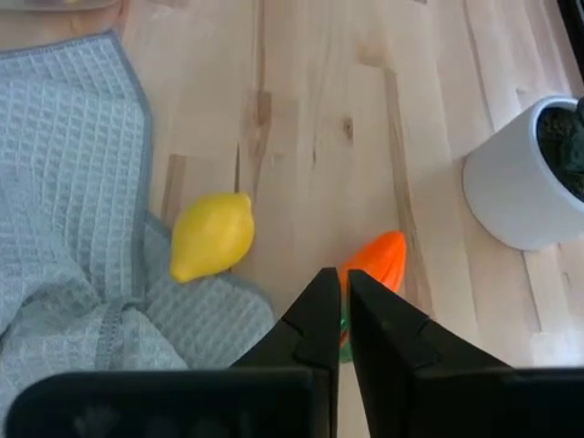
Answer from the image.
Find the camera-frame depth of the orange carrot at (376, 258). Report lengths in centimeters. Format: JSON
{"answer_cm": 23.8}
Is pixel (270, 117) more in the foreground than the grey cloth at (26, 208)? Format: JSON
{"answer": false}
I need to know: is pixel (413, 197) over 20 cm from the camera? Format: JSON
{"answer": true}
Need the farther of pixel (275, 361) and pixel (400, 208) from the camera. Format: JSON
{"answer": "pixel (400, 208)"}
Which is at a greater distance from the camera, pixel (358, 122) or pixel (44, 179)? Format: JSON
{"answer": "pixel (358, 122)"}
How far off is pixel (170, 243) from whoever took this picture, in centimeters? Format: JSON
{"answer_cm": 22.4}
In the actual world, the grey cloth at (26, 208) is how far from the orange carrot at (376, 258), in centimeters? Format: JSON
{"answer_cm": 18.4}
